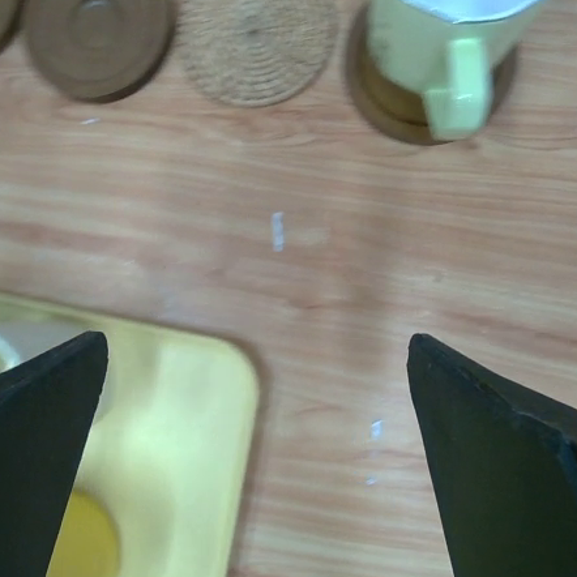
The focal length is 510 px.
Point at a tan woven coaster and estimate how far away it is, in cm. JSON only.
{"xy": [259, 28], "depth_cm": 34.0}
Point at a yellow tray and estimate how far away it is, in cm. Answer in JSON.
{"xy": [152, 512], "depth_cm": 33.5}
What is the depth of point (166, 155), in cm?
34.9
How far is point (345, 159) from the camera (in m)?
0.334
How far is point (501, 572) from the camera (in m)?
0.090
